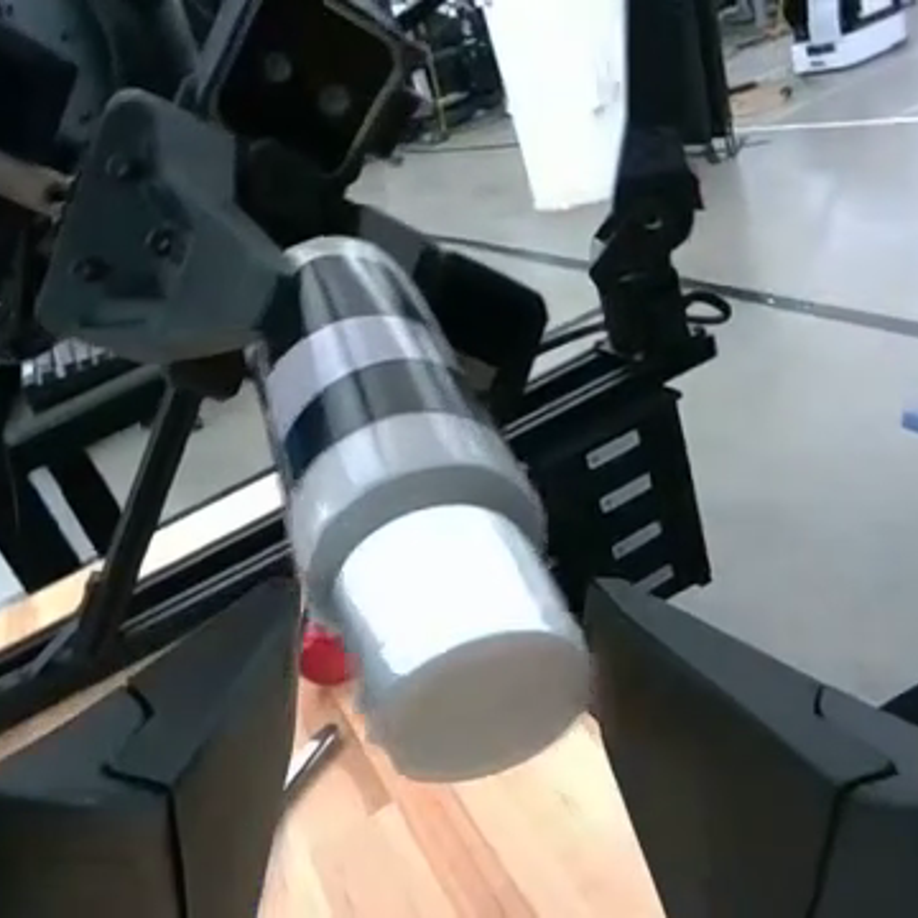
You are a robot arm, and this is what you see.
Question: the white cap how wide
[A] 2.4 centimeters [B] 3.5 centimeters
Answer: A

